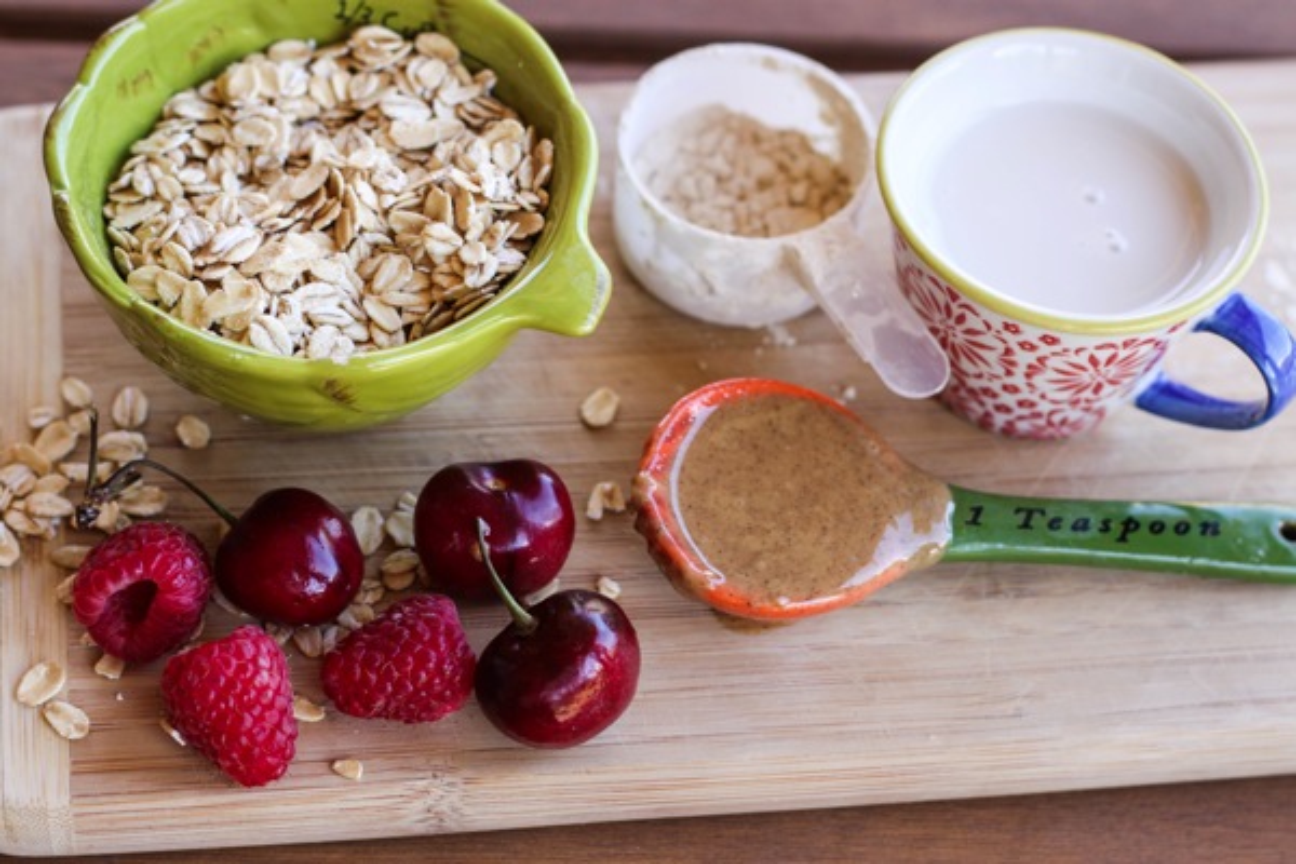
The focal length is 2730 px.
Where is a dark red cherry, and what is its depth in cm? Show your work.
Position in the image: (558, 670)
Opposite edges: (487, 718), (629, 621)
Apparent size = sqrt((629 - 487)^2 + (718 - 621)^2) = 172 px
Actual size: about 2.4 cm
Distance from the camera = focal length * actual size / apparent size = 2730 * 2.4 / 172 = 38.1 cm
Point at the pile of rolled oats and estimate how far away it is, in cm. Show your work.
Position in the image: (333, 195)
Opposite edges: (109, 234), (549, 160)
Apparent size = sqrt((549 - 109)^2 + (234 - 160)^2) = 446 px
Actual size: about 6.6 cm
Distance from the camera = focal length * actual size / apparent size = 2730 * 6.6 / 446 = 40.4 cm
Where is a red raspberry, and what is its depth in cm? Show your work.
Position in the image: (234, 705)
Opposite edges: (204, 644), (271, 778)
Apparent size = sqrt((271 - 204)^2 + (778 - 644)^2) = 150 px
Actual size: about 2.1 cm
Distance from the camera = focal length * actual size / apparent size = 2730 * 2.1 / 150 = 38.2 cm
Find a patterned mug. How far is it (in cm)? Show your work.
Position in the image: (1076, 232)
Opposite edges: (942, 55), (1223, 426)
Apparent size = sqrt((1223 - 942)^2 + (426 - 55)^2) = 465 px
Actual size: about 7.1 cm
Distance from the camera = focal length * actual size / apparent size = 2730 * 7.1 / 465 = 41.7 cm
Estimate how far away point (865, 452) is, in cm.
41.6
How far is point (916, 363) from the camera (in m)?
0.414
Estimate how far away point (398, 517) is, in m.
0.411
